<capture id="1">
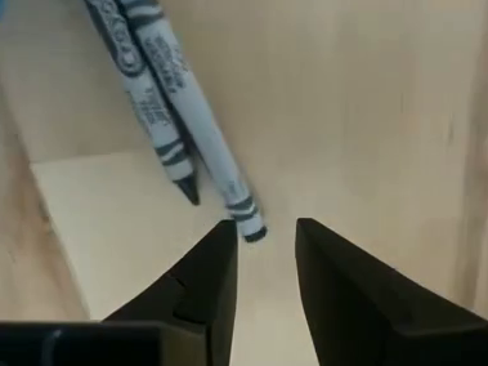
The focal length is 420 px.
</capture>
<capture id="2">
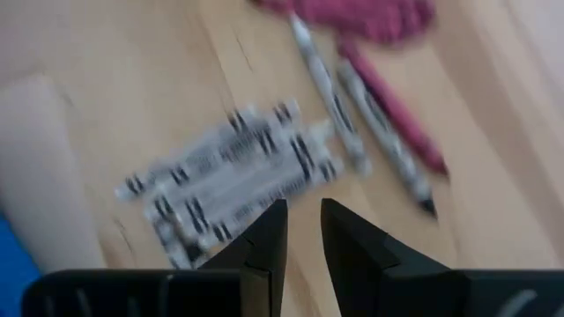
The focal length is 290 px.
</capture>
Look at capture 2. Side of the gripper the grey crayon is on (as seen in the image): right
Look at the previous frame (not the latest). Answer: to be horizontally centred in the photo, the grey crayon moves right.
